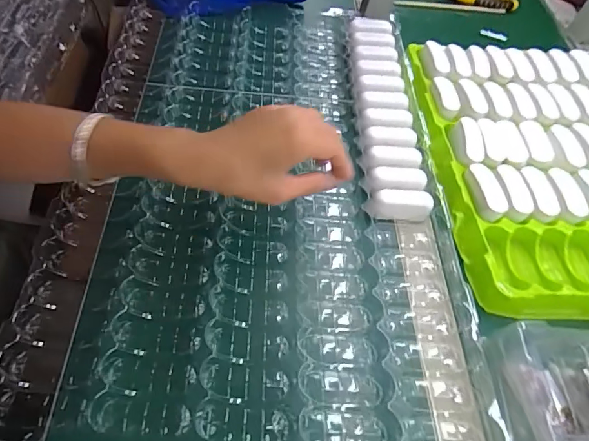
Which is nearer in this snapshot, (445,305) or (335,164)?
(335,164)

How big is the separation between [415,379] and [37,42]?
1.01m

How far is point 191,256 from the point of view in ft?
1.25

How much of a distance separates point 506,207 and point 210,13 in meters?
0.49

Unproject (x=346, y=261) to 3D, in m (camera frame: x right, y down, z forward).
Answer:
(0.049, 0.040, 0.410)

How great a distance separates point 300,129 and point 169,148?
103 mm

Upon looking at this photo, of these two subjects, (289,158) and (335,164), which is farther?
(335,164)

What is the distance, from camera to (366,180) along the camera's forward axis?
450mm

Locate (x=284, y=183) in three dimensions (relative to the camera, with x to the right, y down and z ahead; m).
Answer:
(-0.009, -0.029, 0.322)

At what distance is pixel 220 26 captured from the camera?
0.59 metres

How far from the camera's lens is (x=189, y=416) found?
310mm

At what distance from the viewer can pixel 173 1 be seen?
1.949 feet

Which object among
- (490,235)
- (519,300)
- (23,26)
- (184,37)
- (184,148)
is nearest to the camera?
(184,148)

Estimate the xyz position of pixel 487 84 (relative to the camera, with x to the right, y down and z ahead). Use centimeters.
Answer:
(24.6, -17.7, 56.2)

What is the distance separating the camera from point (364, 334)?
0.37 m

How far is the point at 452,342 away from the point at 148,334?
0.875ft

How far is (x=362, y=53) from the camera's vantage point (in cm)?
56.5

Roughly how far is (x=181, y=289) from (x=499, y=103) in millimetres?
451

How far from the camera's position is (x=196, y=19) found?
57.9cm

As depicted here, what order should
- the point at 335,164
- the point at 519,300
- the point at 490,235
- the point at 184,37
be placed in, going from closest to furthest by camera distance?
the point at 335,164, the point at 519,300, the point at 490,235, the point at 184,37

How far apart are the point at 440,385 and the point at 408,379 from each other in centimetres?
2.7

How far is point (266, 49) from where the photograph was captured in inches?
22.74
